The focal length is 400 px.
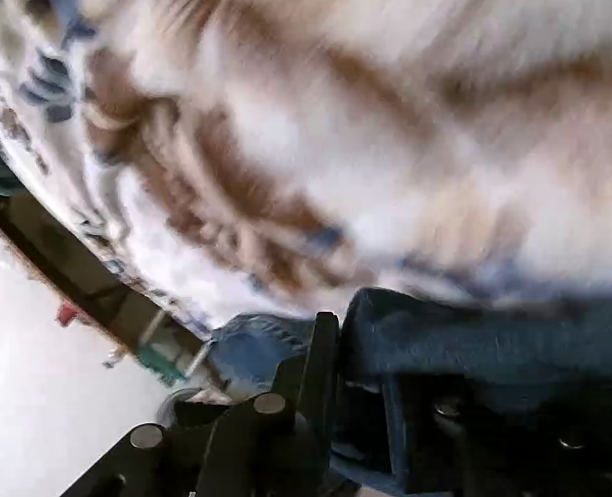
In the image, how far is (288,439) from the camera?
2.96 inches

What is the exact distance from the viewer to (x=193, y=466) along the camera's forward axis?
7.1 centimetres

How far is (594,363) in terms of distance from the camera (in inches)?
2.57

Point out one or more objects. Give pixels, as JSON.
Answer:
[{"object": "floral bedspread", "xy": [425, 38]}]

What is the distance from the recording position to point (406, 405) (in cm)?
8.2

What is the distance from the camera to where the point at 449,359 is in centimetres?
8.5

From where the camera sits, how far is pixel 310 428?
7.6cm

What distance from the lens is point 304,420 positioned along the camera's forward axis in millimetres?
78
